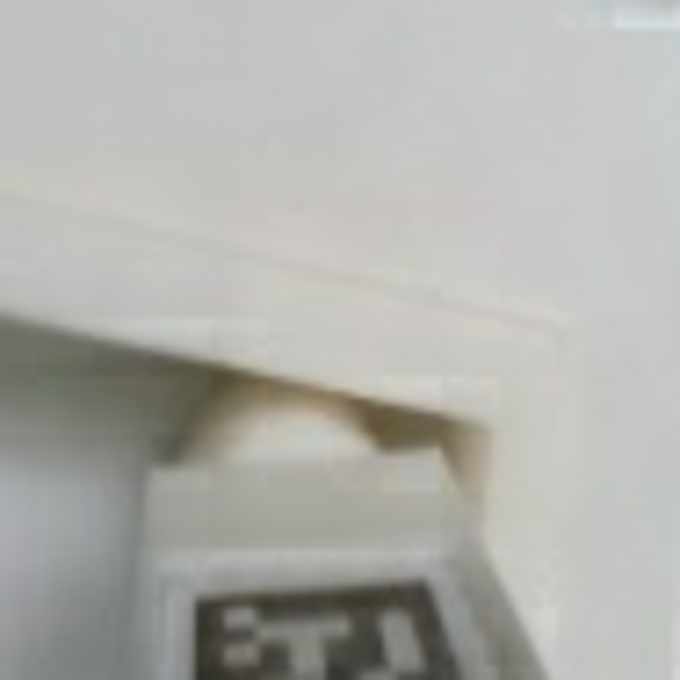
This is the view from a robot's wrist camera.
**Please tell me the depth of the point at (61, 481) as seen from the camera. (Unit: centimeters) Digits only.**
14.1

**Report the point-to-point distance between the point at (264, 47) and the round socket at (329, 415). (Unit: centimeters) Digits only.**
2.3

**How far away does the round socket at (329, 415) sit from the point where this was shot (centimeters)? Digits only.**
11.9

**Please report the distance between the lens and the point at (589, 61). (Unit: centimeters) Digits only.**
11.6

